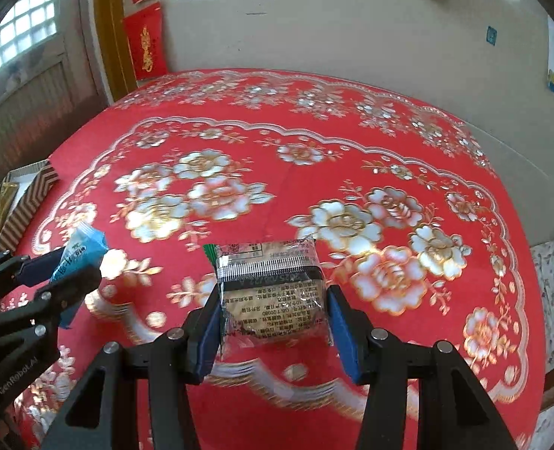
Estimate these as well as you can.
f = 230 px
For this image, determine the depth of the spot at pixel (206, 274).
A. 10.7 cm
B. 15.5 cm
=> B
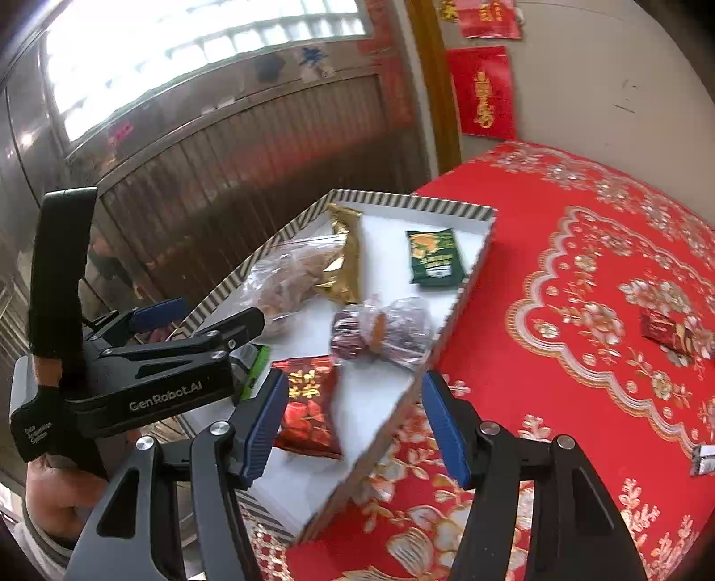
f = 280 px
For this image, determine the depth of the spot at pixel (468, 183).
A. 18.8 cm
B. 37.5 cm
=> B
